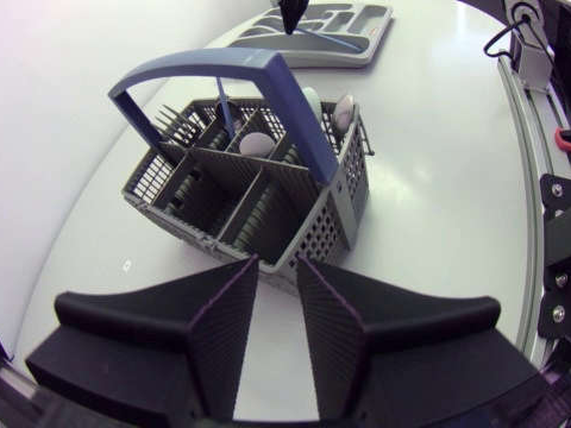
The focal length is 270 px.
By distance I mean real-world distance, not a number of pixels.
Q: distance between point 283,144 and point 274,99?
=> 10.3 centimeters
Q: distance between point 142,168 and point 427,114?
=> 37.3 centimeters
Q: distance between point 395,232 and point 100,130?
=> 75.0 centimeters
Where along the depth axis is point 283,144, counting from the camera?
=> 22.4 centimeters
